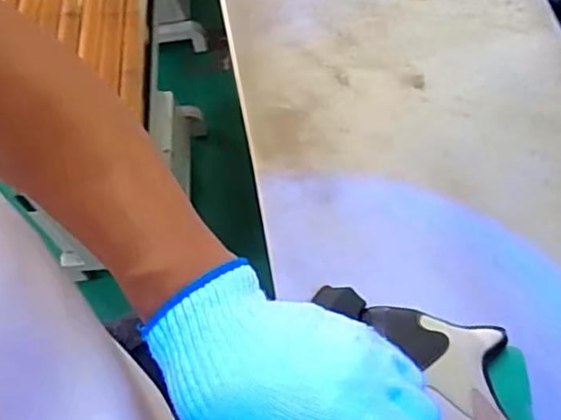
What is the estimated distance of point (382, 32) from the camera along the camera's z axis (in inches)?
22.62

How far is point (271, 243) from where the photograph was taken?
0.472 m

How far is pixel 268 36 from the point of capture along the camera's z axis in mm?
586

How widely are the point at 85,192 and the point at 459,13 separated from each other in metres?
0.404

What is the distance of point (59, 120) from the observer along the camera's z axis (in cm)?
33.3

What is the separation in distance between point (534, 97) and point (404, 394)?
0.334 m

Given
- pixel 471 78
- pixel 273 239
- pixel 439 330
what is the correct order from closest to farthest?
pixel 439 330
pixel 273 239
pixel 471 78

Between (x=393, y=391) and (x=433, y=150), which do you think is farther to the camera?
(x=433, y=150)

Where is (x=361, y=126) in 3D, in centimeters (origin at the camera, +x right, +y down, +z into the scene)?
(7.0, -7.1, 51.9)

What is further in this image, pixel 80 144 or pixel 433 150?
pixel 433 150

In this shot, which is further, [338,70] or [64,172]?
[338,70]

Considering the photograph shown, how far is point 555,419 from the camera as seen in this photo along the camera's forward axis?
0.386 meters

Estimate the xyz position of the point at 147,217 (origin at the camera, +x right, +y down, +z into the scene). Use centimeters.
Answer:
(-6.9, 0.4, 32.2)

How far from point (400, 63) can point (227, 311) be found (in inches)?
13.31

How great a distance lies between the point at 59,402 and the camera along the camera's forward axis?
0.875ft

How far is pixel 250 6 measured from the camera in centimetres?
60.8

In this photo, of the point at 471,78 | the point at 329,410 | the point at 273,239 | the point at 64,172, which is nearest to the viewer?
the point at 329,410

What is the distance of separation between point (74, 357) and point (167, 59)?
4.365 feet

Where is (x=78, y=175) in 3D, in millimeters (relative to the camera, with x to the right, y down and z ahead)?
(-106, -18, 328)

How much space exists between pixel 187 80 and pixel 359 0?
0.959m

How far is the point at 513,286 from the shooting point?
0.436 meters

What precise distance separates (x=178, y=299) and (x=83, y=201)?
0.252 ft

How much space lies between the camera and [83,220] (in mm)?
331
